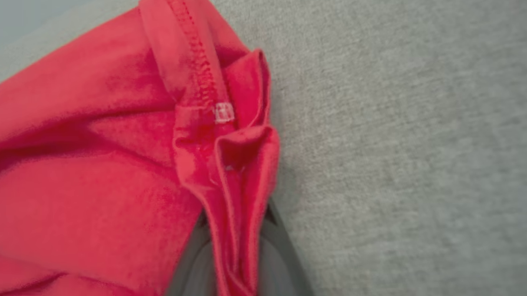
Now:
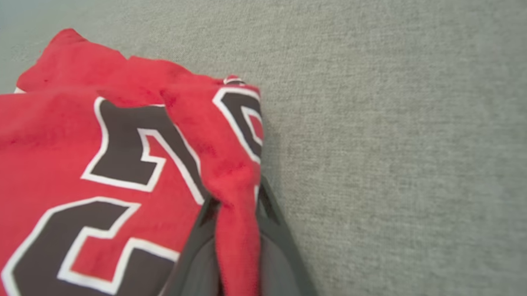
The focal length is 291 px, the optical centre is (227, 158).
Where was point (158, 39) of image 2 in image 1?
out of view
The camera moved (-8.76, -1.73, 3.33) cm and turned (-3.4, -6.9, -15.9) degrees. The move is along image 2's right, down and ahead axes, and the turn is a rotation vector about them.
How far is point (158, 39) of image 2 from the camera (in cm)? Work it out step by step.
Match in image 1: out of view, so can't triangulate
Depth by eye ≈ 19.8 cm
